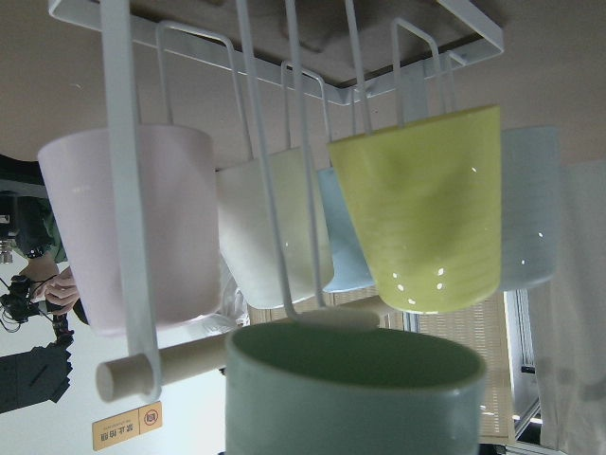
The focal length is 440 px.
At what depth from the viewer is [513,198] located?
221 mm

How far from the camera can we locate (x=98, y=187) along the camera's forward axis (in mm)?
172

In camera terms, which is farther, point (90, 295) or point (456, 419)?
point (90, 295)

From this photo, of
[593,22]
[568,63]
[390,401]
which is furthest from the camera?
[568,63]

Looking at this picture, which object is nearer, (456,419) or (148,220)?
(456,419)

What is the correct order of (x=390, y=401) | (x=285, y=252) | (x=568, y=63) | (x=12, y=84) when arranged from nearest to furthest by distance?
(x=390, y=401) < (x=285, y=252) < (x=12, y=84) < (x=568, y=63)

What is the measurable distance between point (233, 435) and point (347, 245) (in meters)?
0.181

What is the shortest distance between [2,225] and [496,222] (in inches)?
27.96

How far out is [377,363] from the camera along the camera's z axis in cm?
16.0

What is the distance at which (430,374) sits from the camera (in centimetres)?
14.8

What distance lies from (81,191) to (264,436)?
0.120 meters

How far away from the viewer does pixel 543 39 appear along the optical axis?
0.297 metres

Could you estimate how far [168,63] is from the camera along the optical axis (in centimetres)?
29.4

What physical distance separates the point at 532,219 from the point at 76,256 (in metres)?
0.214

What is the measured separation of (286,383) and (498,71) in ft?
1.097

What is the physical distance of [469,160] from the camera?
170mm

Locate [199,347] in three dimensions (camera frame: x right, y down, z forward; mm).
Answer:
(-40, 45, 167)

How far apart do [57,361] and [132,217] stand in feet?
3.706

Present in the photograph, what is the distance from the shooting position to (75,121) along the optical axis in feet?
1.306

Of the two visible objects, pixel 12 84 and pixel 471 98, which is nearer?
pixel 12 84

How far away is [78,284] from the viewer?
0.188 m

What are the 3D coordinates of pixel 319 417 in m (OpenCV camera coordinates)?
(0.004, 0.043, 0.102)

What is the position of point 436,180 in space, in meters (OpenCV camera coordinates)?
(0.051, -0.019, 0.171)
